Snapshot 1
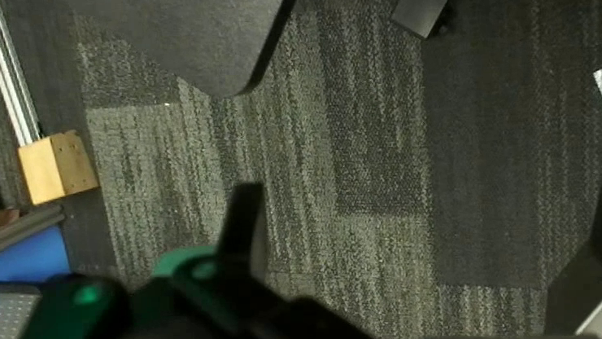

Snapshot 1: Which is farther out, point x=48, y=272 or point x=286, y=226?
point x=48, y=272

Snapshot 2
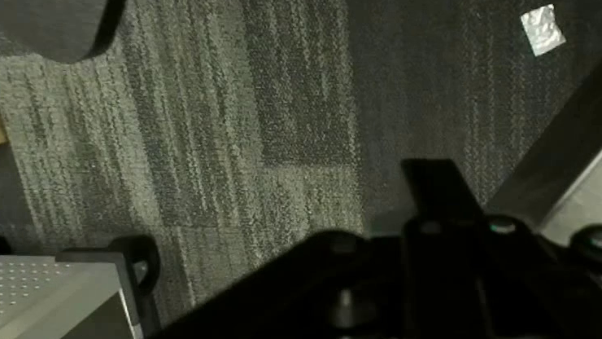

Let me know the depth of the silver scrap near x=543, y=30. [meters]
about 0.8 metres

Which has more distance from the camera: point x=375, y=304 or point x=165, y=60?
point x=165, y=60

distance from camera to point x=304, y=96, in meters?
about 1.0 metres

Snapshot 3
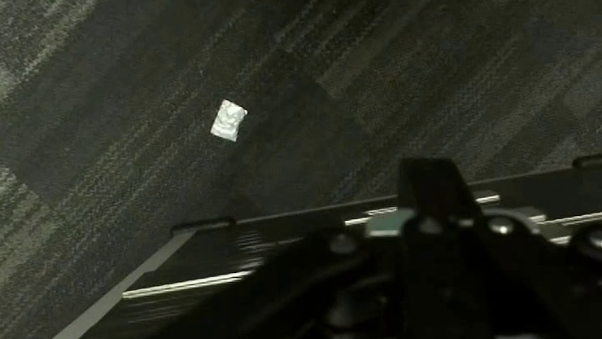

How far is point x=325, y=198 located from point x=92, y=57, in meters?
about 0.5 metres

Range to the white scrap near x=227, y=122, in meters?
about 1.0 metres

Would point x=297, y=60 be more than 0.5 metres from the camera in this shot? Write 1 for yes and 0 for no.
1

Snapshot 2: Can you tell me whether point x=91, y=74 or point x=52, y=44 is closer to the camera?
point x=52, y=44

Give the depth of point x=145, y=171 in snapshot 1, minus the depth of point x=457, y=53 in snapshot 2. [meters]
0.4 metres

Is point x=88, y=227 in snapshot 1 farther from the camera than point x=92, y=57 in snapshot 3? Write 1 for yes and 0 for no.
1

